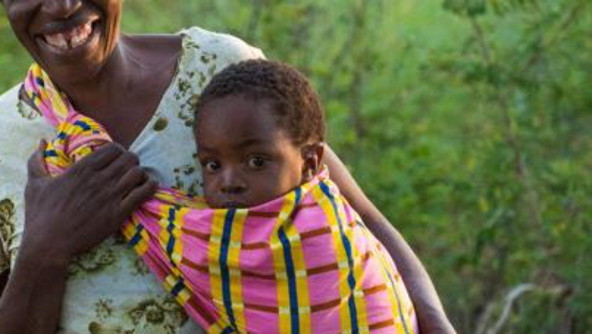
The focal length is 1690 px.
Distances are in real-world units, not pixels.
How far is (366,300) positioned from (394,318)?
1.8 inches

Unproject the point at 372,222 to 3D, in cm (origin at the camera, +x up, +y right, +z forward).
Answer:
(-8, 11, 241)

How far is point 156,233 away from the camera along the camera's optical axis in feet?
7.07

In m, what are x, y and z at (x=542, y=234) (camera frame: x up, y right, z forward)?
(-0.18, 0.66, 4.56)

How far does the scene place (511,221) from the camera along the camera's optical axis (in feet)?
15.5

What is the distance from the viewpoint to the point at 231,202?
2.15 meters

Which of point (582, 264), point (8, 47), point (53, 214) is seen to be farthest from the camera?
point (8, 47)

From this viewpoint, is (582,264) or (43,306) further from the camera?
(582,264)

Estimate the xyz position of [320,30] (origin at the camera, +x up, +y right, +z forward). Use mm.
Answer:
(499, 91, 6193)

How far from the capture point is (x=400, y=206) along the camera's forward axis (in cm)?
475

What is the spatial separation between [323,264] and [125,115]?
1.21ft

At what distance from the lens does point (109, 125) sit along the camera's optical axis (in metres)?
2.29

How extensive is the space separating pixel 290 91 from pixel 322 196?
0.47ft

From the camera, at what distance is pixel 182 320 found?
2207 millimetres

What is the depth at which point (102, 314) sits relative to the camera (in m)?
2.20

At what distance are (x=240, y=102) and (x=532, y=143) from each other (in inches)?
114

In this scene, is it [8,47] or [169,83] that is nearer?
[169,83]

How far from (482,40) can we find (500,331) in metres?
0.79

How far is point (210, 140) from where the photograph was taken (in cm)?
215

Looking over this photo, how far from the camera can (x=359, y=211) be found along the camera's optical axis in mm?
2416

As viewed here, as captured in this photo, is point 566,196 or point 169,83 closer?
point 169,83

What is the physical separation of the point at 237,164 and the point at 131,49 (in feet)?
1.03

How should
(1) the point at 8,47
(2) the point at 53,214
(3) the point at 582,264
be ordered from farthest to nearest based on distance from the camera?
1. (1) the point at 8,47
2. (3) the point at 582,264
3. (2) the point at 53,214
